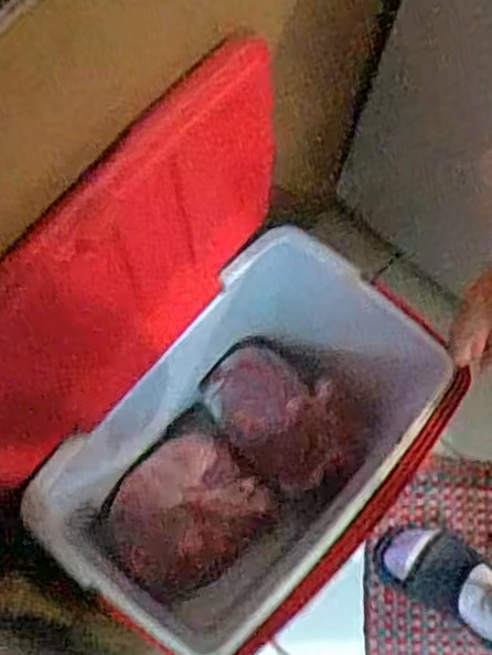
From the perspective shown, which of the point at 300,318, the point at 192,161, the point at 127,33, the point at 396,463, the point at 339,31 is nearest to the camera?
the point at 127,33

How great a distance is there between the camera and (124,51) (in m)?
0.56

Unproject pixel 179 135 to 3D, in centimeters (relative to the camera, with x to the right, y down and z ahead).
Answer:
(-5.3, -14.5, 60.1)

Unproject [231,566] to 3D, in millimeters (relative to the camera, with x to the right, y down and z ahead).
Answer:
(-20, 318, 955)

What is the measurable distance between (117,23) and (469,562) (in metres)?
0.85

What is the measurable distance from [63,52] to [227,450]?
23.07 inches

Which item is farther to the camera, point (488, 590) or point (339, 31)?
point (488, 590)

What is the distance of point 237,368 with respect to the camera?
982 mm

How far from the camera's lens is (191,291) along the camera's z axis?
31.24 inches

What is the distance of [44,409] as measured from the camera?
2.317 feet

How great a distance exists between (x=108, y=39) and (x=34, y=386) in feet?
1.00

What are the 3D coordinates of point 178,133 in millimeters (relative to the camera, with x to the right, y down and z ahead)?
(-53, -146, 600)

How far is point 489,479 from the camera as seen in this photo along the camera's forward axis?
1.11 metres

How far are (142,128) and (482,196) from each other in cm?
67.6

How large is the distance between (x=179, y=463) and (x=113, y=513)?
11.1 centimetres

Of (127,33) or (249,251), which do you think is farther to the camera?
(249,251)

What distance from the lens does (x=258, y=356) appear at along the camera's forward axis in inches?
38.99

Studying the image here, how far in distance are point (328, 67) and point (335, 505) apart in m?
0.52

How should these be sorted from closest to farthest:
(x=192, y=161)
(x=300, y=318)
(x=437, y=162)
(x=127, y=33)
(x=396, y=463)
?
(x=127, y=33) → (x=192, y=161) → (x=396, y=463) → (x=300, y=318) → (x=437, y=162)

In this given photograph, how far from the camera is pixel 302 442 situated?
96.4cm

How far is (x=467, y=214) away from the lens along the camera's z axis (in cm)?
114.2

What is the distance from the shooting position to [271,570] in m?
0.96

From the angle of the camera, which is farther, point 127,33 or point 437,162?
point 437,162
